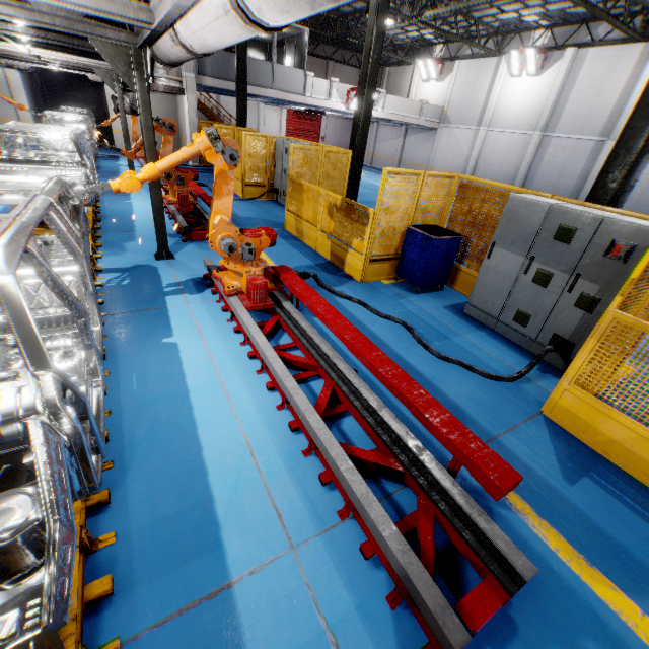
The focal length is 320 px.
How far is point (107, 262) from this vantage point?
20.5ft

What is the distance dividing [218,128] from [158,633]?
55.3ft

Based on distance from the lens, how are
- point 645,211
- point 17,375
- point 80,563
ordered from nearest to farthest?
1. point 17,375
2. point 80,563
3. point 645,211

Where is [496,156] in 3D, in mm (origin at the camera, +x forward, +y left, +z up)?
(21875, -11587, 11313)

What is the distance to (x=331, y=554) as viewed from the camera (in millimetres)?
2441

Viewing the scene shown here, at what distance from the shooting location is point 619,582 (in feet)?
8.29

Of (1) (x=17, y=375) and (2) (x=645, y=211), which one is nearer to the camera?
(1) (x=17, y=375)

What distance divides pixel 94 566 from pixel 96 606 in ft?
0.83

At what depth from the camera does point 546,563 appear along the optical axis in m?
2.58

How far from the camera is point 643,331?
317 cm

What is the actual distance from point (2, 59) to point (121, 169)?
573 centimetres

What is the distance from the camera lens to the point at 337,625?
2.10 m

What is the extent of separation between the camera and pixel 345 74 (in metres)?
31.1

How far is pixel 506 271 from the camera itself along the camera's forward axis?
5.46 m

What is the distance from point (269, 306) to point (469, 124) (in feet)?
84.0

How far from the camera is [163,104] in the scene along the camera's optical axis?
1919cm

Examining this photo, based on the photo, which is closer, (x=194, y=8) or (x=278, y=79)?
(x=194, y=8)

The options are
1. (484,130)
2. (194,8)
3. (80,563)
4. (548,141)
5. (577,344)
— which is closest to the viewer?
(80,563)

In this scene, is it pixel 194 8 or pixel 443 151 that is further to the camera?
pixel 443 151

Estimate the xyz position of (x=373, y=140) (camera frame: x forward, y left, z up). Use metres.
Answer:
(31.59, -4.79, 17.92)

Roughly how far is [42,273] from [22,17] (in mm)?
4717

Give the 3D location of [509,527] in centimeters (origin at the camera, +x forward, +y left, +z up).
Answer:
(279, -159, -175)

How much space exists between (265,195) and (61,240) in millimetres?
10878
